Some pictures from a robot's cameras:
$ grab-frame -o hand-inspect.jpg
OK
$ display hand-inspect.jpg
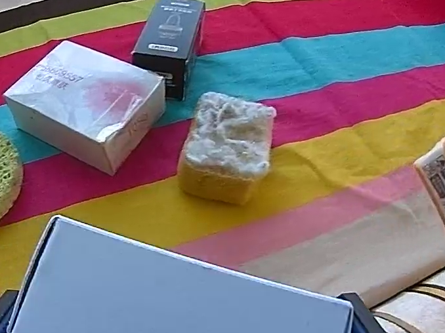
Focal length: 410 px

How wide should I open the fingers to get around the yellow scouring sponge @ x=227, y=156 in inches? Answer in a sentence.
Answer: It's about 2.0 in across.
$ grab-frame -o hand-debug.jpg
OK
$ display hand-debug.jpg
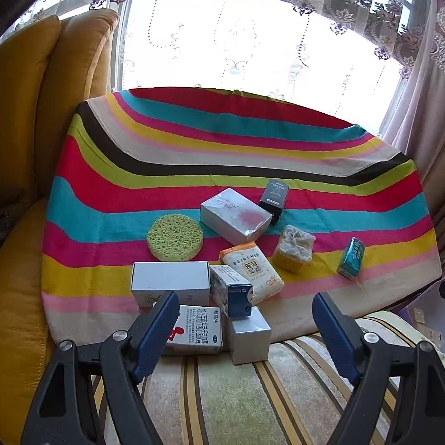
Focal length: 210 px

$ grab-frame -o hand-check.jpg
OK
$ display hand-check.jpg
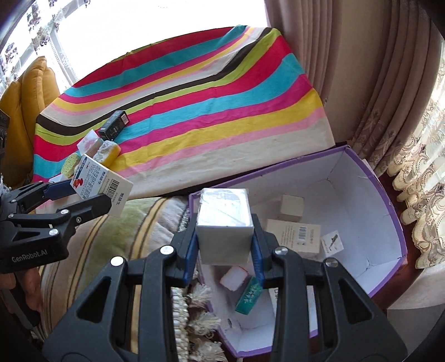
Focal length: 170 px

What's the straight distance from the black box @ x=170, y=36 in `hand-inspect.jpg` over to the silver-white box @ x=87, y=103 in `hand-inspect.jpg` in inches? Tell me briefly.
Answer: Just about 3.2 in.
